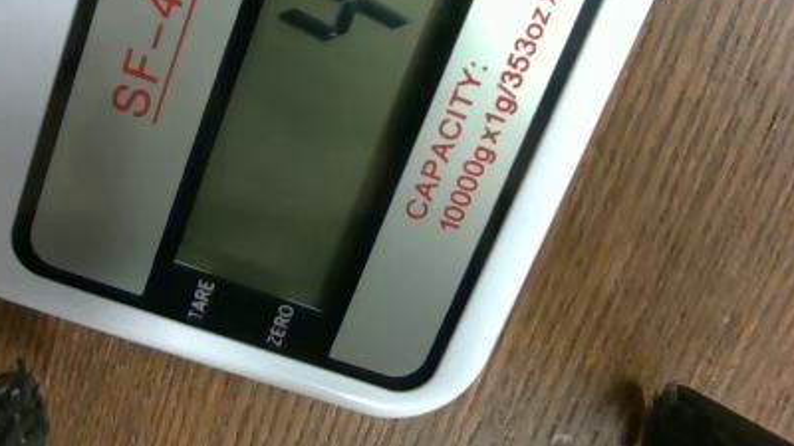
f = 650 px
Prompt: Please find the distance between the white digital kitchen scale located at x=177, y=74 and the gripper's fingertips.
1) 5.5 centimetres
2) 3.2 centimetres
Response: 1

